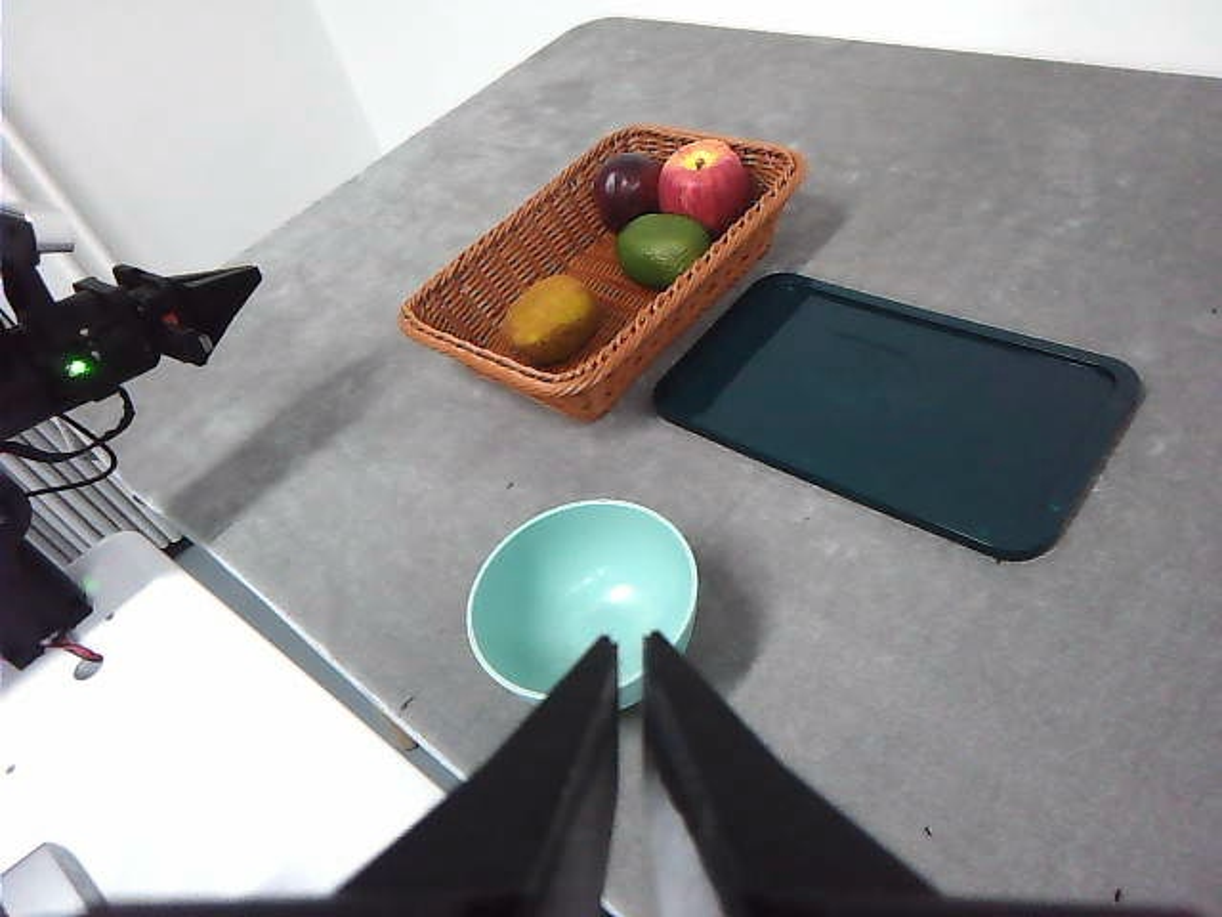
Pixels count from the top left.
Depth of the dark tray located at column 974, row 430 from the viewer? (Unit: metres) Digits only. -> 0.513
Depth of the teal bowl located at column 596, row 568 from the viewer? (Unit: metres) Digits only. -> 0.486
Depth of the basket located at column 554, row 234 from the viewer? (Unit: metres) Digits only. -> 0.699
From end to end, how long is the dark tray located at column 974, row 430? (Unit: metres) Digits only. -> 0.267
